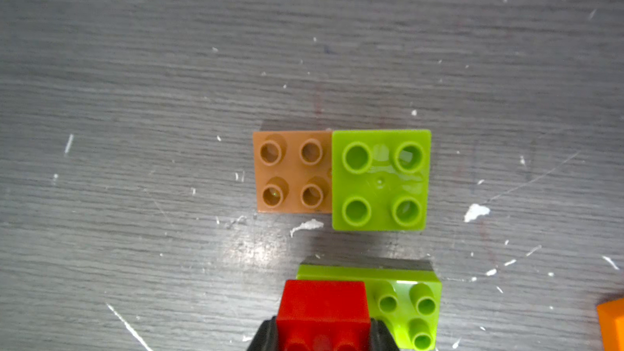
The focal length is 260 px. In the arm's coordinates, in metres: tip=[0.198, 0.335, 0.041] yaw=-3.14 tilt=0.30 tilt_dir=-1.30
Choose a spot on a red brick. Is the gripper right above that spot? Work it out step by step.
Red brick: at (321, 300)
Where the gripper would land: (334, 332)
Offset right in the image ~ -0.005 m
Offset up in the image ~ 0.011 m
Image right, in the arm's axes = (cos(yaw), sin(yaw)) = (cos(-3.14), sin(-3.14)) = (-1.000, -0.002)
Image up, in the arm's axes = (-sin(yaw), cos(yaw)) = (0.002, -1.000)
Move = offset right * image right + offset up * image up = -0.005 * (-1.000, -0.002) + 0.011 * (0.002, -1.000) = (0.005, -0.011) m
Goal = tip + move = (0.198, 0.335) + (0.005, -0.011) = (0.203, 0.324) m
Length of the move = sqrt(0.005**2 + (-0.011)**2) = 0.012 m
Lined up (within 0.02 m)? 0.012 < 0.02, so yes
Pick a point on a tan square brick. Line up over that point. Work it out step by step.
Tan square brick: at (291, 171)
Where the gripper would land: (334, 332)
Offset right in the image ~ -0.019 m
Offset up in the image ~ 0.052 m
Image right, in the arm's axes = (cos(yaw), sin(yaw)) = (cos(-3.14), sin(-3.14)) = (-1.000, -0.002)
Image up, in the arm's axes = (-sin(yaw), cos(yaw)) = (0.002, -1.000)
Move = offset right * image right + offset up * image up = -0.019 * (-1.000, -0.002) + 0.052 * (0.002, -1.000) = (0.019, -0.052) m
Goal = tip + move = (0.198, 0.335) + (0.019, -0.052) = (0.217, 0.283) m
Length of the move = sqrt(0.019**2 + (-0.052)**2) = 0.055 m
Lined up before the move (within 0.02 m)? 0.055 >= 0.02, so no
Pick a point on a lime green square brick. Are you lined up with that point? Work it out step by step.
Lime green square brick: at (381, 178)
Where the gripper would land: (334, 332)
Offset right in the image ~ 0.014 m
Offset up in the image ~ 0.053 m
Image right, in the arm's axes = (cos(yaw), sin(yaw)) = (cos(-3.14), sin(-3.14)) = (-1.000, -0.002)
Image up, in the arm's axes = (-sin(yaw), cos(yaw)) = (0.002, -1.000)
Move = offset right * image right + offset up * image up = 0.014 * (-1.000, -0.002) + 0.053 * (0.002, -1.000) = (-0.014, -0.053) m
Goal = tip + move = (0.198, 0.335) + (-0.014, -0.053) = (0.184, 0.282) m
Length of the move = sqrt((-0.014)**2 + (-0.053)**2) = 0.055 m
Lined up (within 0.02 m)? 0.055 >= 0.02, so no
